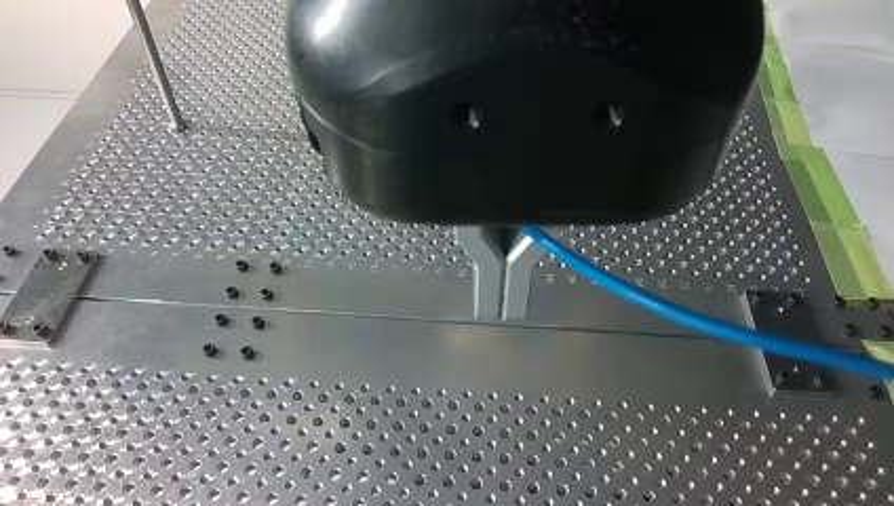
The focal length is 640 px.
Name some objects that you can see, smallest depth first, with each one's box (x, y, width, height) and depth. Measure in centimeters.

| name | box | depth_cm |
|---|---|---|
| green tape | [759, 17, 133, 282] | 60.6 |
| metal rod | [127, 0, 59, 133] | 64.5 |

